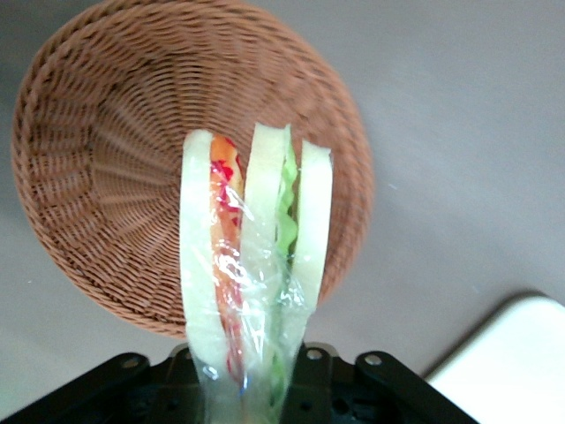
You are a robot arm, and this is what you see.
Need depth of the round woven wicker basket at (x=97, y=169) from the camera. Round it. 32cm from the camera.
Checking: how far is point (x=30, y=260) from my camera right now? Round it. It's roughly 37cm from the lens.
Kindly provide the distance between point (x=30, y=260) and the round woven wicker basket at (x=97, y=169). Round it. About 15cm.
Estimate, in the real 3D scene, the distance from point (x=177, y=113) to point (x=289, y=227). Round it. About 22cm apart.
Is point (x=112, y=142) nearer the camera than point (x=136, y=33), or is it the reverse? Point (x=136, y=33), by the look of it.
